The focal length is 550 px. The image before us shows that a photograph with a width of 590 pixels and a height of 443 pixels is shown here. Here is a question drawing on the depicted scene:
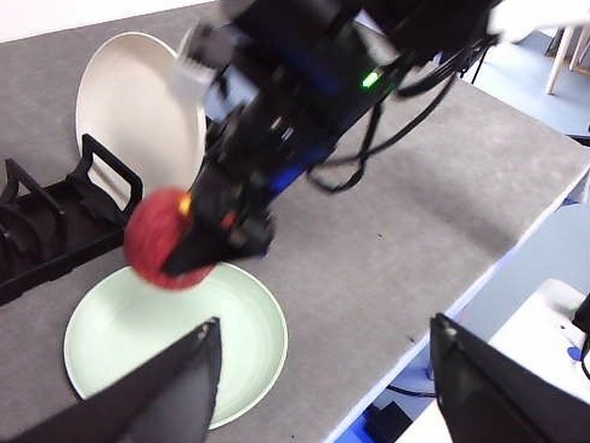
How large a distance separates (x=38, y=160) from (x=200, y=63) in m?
0.444

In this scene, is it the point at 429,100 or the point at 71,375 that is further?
the point at 429,100

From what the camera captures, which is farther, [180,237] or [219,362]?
[180,237]

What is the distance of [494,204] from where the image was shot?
0.804m

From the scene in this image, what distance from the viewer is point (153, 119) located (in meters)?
0.635

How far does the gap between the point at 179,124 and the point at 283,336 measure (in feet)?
0.835

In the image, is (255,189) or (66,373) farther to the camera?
(66,373)

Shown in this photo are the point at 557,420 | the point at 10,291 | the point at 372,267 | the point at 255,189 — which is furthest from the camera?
the point at 372,267

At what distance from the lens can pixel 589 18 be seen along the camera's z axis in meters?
0.336

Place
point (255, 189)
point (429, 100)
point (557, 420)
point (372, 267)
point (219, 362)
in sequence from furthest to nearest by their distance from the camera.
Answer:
point (429, 100), point (372, 267), point (255, 189), point (219, 362), point (557, 420)

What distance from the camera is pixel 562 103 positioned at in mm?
2822

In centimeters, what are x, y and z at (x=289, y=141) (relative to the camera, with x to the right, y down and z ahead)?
(-0.3, -5.2, 35.6)

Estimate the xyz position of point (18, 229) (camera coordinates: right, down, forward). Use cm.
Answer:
(-28.9, 0.9, 59.9)

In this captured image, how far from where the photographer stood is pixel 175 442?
101mm

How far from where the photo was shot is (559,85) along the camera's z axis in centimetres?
296.3

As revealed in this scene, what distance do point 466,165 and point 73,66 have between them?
2.078 feet

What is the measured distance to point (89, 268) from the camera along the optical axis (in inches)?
23.61

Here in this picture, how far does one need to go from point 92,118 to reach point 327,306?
0.352 metres

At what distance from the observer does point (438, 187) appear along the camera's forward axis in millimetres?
811

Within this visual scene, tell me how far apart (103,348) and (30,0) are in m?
0.643

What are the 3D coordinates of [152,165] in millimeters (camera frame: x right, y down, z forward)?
(-162, -64, 640)

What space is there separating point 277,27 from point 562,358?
1.657 ft

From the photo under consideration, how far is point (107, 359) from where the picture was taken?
0.518 metres
